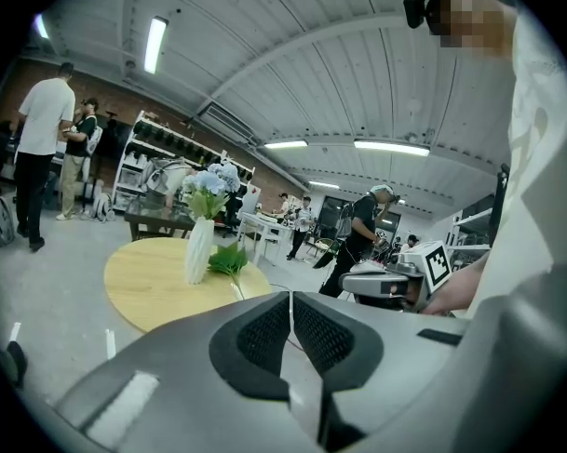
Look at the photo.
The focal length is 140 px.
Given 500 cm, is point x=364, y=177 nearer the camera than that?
yes

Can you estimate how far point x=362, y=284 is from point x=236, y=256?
462 mm

